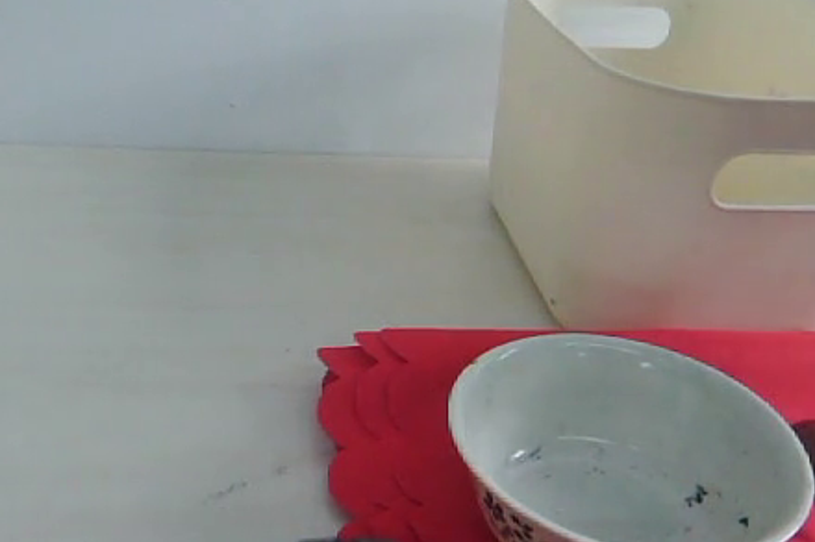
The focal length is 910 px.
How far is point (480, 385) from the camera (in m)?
0.348
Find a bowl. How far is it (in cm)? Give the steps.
Pixel: (626, 463)
Edges: (486, 515), (761, 399)
Size in pixels = sqrt((761 - 486)^2 + (515 - 399)^2) = 298 px
Real size: about 11.2 cm
Distance = focal length * real size / size in pixels = 910 * 11.2 / 298 = 34.2 cm
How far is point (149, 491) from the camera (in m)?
0.376
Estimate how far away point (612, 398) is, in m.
0.372
